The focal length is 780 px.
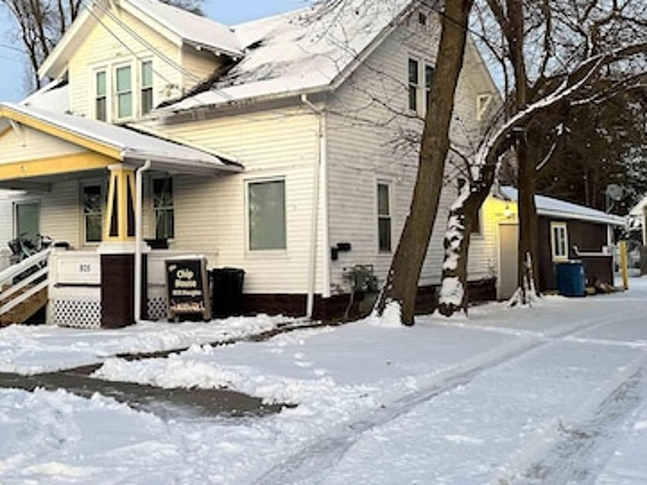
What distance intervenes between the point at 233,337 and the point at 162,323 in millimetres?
2552

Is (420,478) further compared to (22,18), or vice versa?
(22,18)

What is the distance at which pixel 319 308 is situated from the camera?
15078 mm

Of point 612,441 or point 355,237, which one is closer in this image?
point 612,441

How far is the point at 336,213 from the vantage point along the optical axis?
15429 mm

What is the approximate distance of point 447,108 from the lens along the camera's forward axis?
13402 millimetres

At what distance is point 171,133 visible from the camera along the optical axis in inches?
671

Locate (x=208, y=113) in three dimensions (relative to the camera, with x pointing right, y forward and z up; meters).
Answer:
(-2.42, 16.25, 2.72)

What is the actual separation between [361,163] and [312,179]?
5.45 feet

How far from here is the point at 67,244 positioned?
17.2 meters

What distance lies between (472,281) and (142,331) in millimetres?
10435

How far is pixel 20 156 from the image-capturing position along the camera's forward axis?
50.6ft

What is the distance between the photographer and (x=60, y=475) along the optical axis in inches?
204

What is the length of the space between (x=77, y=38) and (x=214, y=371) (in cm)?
1304

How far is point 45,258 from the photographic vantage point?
1576cm

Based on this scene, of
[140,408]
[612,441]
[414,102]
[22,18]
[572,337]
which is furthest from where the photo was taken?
[22,18]

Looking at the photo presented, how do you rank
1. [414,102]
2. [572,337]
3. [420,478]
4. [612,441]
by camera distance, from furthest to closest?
1. [414,102]
2. [572,337]
3. [612,441]
4. [420,478]

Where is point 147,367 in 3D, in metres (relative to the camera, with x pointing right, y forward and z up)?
(-2.09, 9.20, -1.49)

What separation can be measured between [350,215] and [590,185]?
37324 millimetres

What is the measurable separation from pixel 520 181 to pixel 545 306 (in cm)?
322

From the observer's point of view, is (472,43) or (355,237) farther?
(472,43)

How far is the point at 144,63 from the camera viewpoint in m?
17.9

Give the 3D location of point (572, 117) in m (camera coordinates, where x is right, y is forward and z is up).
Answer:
(6.34, 20.17, 3.21)
